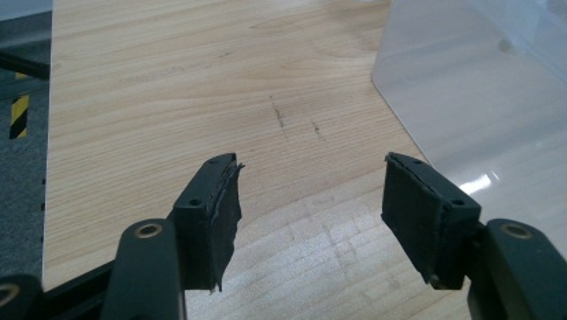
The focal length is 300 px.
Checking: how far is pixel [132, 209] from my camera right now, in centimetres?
17.1 cm
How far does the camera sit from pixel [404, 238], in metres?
0.092 m
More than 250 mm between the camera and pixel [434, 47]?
nope
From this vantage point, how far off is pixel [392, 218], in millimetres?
102 mm
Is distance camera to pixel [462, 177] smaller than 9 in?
yep
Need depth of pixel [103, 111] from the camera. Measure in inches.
8.2 in
